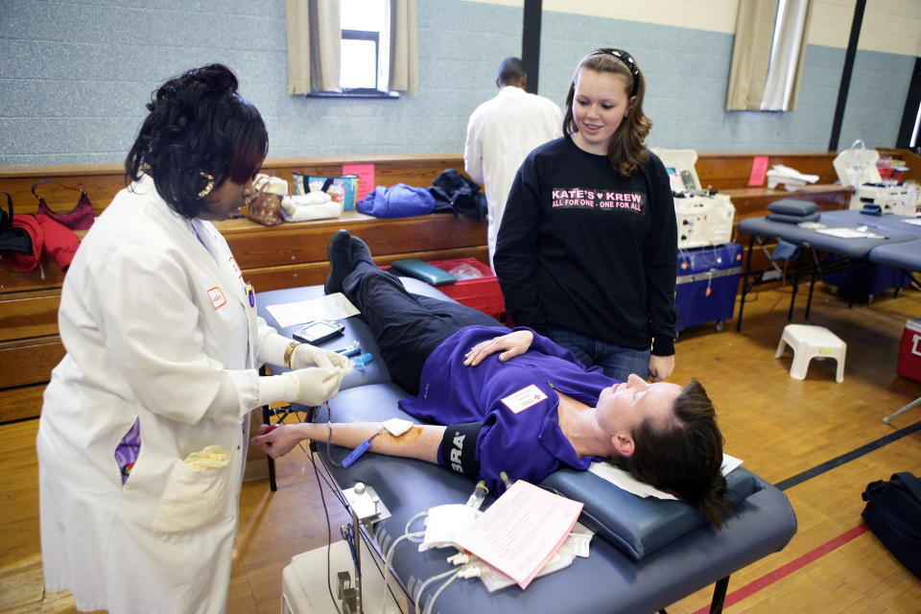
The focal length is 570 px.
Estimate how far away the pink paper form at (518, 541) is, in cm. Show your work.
Edges: (546, 489), (493, 569)
True size ≈ 18.4 cm
Size in pixels = sqrt((546 - 493)^2 + (569 - 489)^2) = 96 px
Depth = focal length * true size / size in pixels = 570 * 18.4 / 96 = 109.2 cm
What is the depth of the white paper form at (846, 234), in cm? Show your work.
Edges: (816, 230), (883, 238)
True size ≈ 40.4 cm
Size in pixels = sqrt((883 - 816)^2 + (238 - 230)^2) = 67 px
Depth = focal length * true size / size in pixels = 570 * 40.4 / 67 = 343.7 cm
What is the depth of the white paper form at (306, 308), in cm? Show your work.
Edges: (273, 318), (352, 304)
True size ≈ 31.6 cm
Size in pixels = sqrt((352 - 273)^2 + (318 - 304)^2) = 80 px
Depth = focal length * true size / size in pixels = 570 * 31.6 / 80 = 225.2 cm
